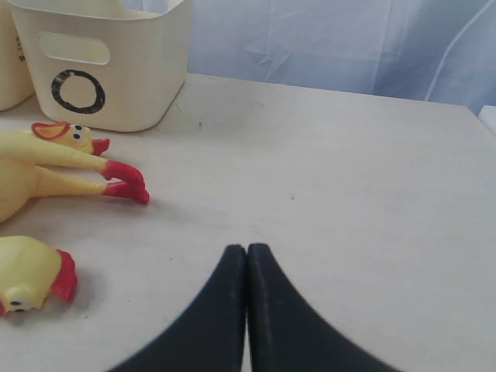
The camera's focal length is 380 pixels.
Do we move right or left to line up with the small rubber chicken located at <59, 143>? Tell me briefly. Left.
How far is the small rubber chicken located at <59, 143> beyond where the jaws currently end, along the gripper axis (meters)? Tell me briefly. Around 0.278 metres to go.
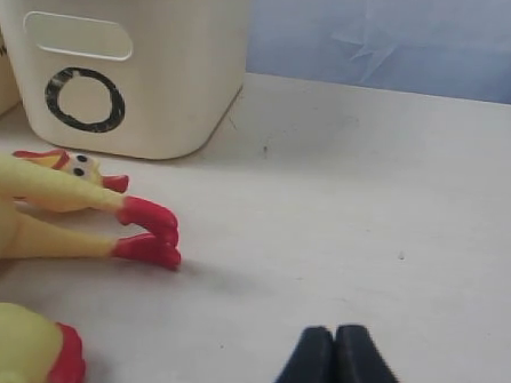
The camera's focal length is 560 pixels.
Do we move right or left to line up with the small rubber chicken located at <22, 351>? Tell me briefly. Left.
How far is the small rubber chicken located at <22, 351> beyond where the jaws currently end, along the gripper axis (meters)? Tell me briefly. Around 0.137 metres to go.
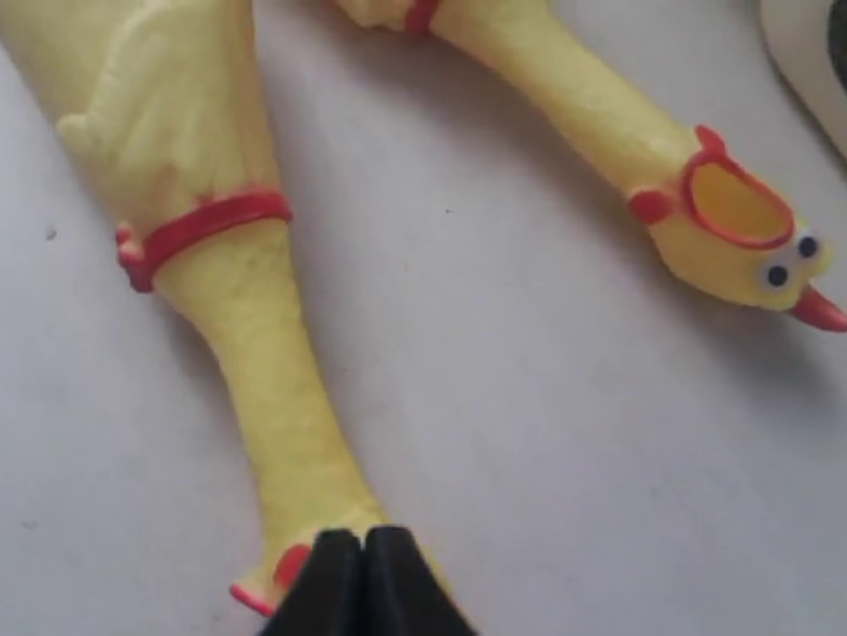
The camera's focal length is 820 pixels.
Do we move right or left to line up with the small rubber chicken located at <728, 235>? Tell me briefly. Right.
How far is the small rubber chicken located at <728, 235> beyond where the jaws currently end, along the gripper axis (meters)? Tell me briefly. Around 0.141 metres to go.
